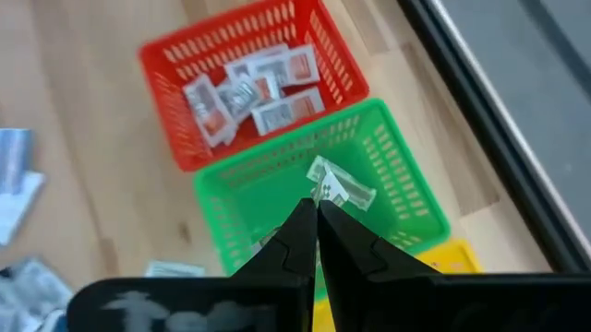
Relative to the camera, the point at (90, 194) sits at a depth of 27 cm.
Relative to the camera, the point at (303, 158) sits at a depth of 26 cm.
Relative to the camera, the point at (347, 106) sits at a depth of 22 cm.
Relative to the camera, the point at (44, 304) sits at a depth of 23 cm.
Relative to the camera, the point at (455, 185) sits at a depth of 27 cm.
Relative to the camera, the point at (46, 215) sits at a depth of 26 cm.
